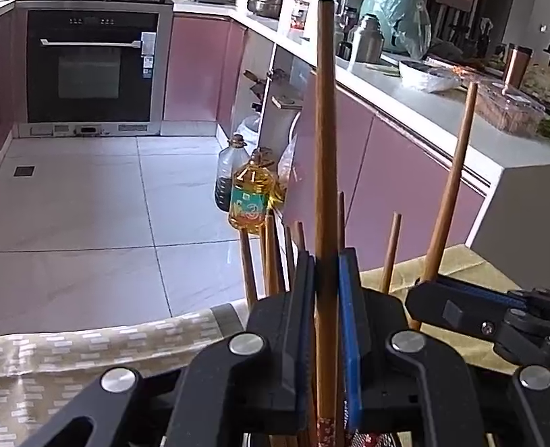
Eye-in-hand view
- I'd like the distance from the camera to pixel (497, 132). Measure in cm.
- 86.6 cm
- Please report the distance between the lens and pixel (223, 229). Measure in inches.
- 71.4 in
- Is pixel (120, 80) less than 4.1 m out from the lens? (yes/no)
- yes
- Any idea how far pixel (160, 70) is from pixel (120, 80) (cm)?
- 24.1 cm
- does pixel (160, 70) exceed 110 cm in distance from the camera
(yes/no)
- yes
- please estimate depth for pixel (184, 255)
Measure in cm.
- 162.8 cm
